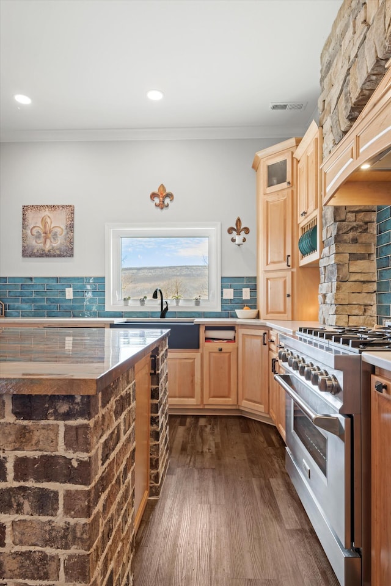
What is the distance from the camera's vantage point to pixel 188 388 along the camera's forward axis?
11.7 ft

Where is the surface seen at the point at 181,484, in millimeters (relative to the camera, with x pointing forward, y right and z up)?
(2197, -79, -1105)

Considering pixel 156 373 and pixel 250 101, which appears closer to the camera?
pixel 156 373

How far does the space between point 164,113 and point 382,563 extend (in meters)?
3.77

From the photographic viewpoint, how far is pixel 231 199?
4129 millimetres

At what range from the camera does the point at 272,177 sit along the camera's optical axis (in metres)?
3.66

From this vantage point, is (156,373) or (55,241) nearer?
(156,373)

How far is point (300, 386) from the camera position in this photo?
1.90 meters

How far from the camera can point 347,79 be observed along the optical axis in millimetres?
2082

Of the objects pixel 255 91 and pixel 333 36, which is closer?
pixel 333 36

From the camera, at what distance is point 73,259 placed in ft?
13.9

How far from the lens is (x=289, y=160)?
3457 mm

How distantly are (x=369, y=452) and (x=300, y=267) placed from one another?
2296mm

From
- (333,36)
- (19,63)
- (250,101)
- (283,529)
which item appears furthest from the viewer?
(250,101)

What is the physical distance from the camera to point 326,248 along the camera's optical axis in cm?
265

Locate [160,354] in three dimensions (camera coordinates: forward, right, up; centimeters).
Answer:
(208, -19, -34)

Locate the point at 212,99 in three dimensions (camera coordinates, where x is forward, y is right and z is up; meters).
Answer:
(3.51, 0.16, 1.78)

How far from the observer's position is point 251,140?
13.5ft

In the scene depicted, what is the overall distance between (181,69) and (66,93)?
3.63 feet

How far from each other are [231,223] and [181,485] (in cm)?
273

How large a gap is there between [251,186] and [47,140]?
7.61 ft

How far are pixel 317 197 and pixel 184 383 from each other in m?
2.00

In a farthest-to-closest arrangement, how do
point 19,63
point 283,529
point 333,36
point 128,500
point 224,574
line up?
point 19,63 → point 333,36 → point 283,529 → point 224,574 → point 128,500
